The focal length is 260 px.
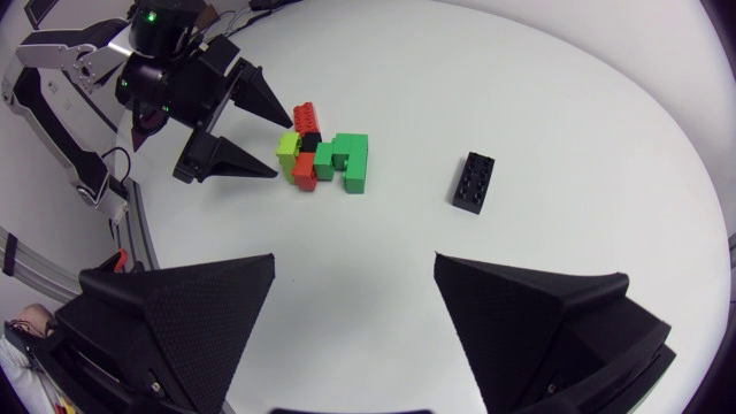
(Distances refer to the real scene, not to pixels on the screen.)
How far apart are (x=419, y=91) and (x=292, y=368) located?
39.5 centimetres

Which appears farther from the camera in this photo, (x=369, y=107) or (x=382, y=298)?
(x=369, y=107)

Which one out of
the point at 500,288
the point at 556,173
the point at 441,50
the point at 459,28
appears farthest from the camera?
the point at 459,28

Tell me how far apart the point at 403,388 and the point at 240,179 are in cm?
33.9

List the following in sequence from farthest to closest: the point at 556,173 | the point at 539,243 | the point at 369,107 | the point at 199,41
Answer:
the point at 369,107
the point at 556,173
the point at 539,243
the point at 199,41

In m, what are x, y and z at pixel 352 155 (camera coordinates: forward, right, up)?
(0.287, -0.006, 0.042)

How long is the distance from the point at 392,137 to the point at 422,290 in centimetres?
19.3

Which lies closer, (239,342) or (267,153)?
(239,342)

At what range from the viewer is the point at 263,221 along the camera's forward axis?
0.313m

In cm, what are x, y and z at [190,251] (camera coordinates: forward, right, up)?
(31.8, -24.4, -8.4)

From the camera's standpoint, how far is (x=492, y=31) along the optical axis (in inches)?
16.82

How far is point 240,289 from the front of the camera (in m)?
0.083

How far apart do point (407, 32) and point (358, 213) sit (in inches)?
16.59

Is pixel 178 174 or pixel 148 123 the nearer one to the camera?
pixel 178 174

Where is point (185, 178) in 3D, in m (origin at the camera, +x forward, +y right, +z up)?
(0.195, -0.152, 0.013)

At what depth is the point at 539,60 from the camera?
35.4 cm

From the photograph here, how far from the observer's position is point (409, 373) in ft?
0.630

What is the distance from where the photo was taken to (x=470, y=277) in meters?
0.083

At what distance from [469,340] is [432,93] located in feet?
1.153

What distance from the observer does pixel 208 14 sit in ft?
5.046

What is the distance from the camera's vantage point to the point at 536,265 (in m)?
0.209

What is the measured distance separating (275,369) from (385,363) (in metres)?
0.115

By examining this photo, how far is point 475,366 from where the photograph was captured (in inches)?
2.86
